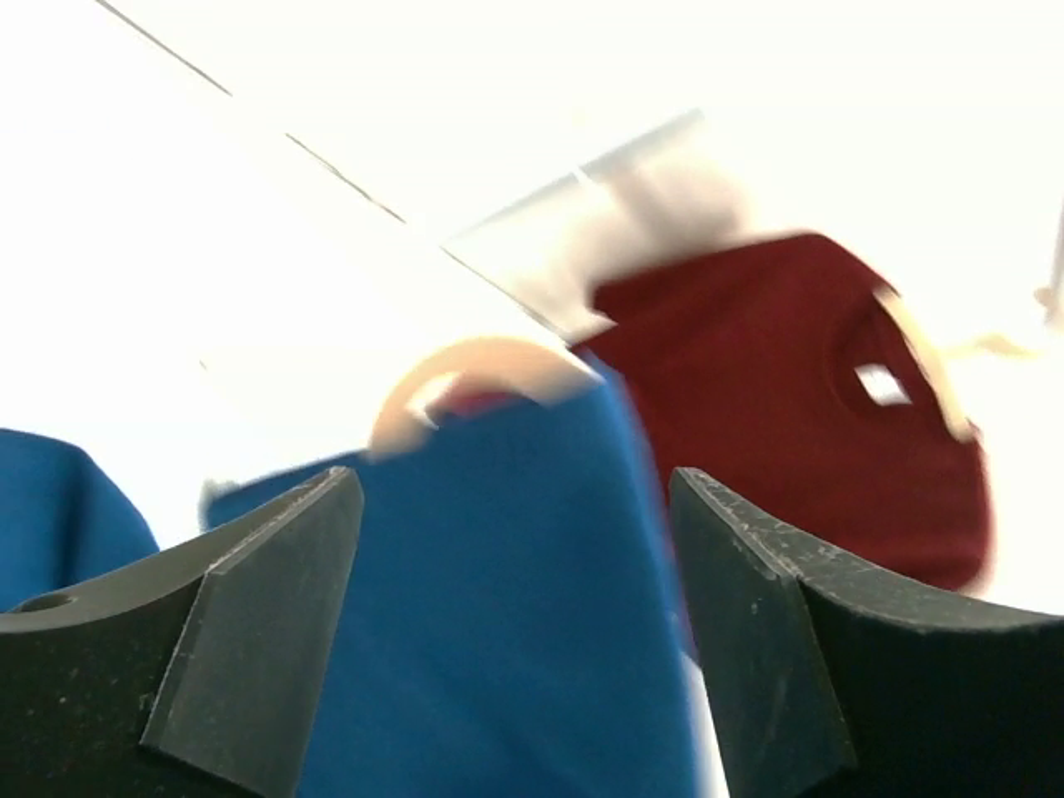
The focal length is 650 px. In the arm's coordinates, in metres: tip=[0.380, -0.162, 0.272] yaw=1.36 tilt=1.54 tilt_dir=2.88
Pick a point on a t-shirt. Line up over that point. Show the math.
T-shirt: pixel (504, 664)
Spot straight below the gripper: (3, 654)
Error right in the picture ≈ 0.057 m
Error up in the picture ≈ -0.023 m
Picture right, in the arm's axes = (cos(yaw), sin(yaw)) = (cos(1.36), sin(1.36)) = (0.209, 0.978)
Picture up, in the arm's axes = (-sin(yaw), cos(yaw)) = (-0.978, 0.209)
Move = error right · picture right + error up · picture up = 0.057 · (0.209, 0.978) + (-0.023) · (-0.978, 0.209) = (0.034, 0.051) m
Target = tip + move = (0.380, -0.162) + (0.034, 0.051) = (0.414, -0.111) m
Length of the move = √(0.034² + 0.051²) = 0.061 m
Lined up before the move (within 0.02 m)? 0.061 ≥ 0.02, so no
